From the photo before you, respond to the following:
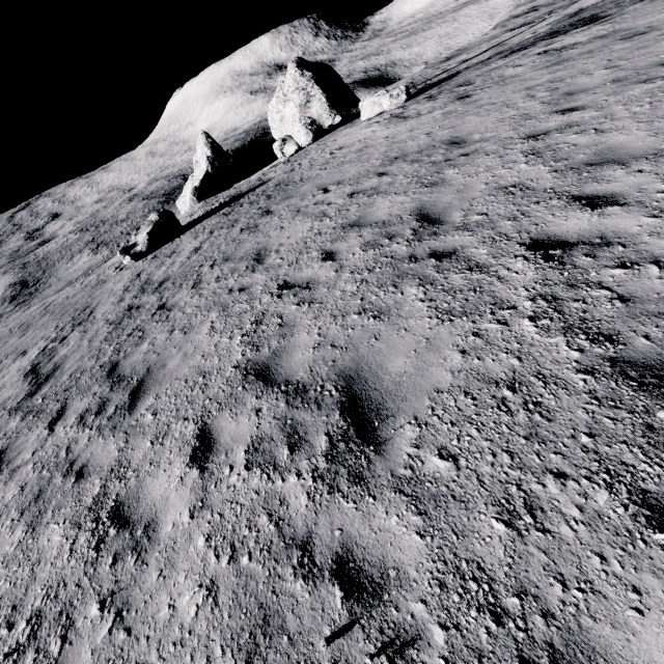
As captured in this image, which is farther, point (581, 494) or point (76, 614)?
point (76, 614)

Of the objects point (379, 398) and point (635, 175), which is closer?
point (379, 398)

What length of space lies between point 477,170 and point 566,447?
232 inches

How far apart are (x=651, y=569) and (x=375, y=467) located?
5.65 ft

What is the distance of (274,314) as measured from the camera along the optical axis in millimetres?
5590

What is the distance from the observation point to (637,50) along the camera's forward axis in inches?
308

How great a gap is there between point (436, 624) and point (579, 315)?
2.82m

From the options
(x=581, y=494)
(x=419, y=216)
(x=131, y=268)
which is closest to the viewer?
(x=581, y=494)

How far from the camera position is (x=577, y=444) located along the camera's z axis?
2369mm

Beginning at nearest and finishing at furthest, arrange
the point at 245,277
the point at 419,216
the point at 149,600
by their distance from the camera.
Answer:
1. the point at 149,600
2. the point at 419,216
3. the point at 245,277

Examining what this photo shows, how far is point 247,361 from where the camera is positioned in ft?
15.9

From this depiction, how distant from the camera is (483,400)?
9.52ft

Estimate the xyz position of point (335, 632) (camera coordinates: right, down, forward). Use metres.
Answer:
(0.02, 1.93, 2.14)

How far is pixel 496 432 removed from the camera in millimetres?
2662

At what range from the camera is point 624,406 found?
7.97 feet

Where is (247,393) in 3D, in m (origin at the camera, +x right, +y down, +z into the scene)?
(-1.09, 0.80, 4.29)

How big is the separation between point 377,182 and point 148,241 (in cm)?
1156

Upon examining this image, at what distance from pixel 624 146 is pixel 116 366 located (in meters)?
9.53

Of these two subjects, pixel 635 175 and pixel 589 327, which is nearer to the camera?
pixel 589 327

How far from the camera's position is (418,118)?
12.9 m

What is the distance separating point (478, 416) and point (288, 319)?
3261 mm

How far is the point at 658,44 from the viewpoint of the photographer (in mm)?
7559

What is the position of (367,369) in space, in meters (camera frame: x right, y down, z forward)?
(0.40, 0.43, 3.75)
